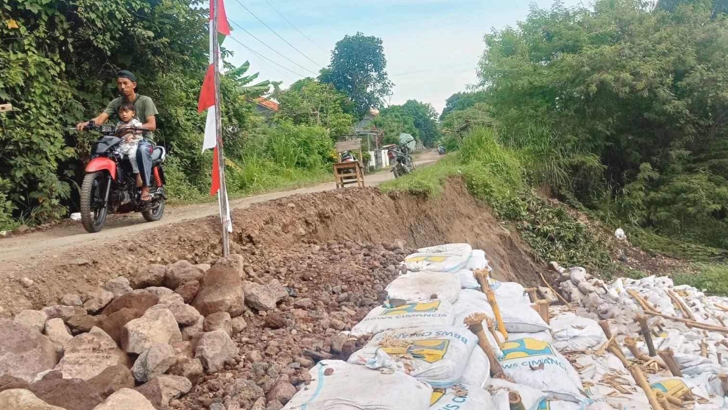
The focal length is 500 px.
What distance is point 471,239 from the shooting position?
8301mm

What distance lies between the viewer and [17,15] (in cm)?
571

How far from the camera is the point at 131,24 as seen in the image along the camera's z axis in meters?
6.83

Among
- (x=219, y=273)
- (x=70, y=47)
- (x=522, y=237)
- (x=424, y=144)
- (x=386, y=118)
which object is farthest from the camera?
(x=424, y=144)

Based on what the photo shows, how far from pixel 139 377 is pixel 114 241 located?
1775 millimetres

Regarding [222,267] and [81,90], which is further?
[81,90]

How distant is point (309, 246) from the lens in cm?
503

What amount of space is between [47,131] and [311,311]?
4.40m

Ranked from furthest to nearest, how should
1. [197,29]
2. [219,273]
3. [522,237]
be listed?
[522,237], [197,29], [219,273]

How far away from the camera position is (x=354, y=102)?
27045mm

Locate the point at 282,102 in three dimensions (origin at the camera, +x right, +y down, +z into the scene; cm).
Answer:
(-325, -405, 1987)

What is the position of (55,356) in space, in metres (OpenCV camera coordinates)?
(-1.57, 0.77, 2.55)

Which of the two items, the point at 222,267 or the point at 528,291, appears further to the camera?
the point at 528,291

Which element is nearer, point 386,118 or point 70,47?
point 70,47

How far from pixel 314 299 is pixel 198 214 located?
2.88 m

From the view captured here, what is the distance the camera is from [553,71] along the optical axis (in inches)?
446

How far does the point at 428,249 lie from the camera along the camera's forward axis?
511 cm

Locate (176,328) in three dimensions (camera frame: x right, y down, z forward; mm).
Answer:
(-1012, 665, 2706)

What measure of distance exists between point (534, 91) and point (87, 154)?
9.38m

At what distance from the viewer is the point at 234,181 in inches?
389

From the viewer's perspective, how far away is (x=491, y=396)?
2444 mm

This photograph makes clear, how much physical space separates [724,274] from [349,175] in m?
6.14

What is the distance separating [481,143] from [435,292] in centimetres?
780
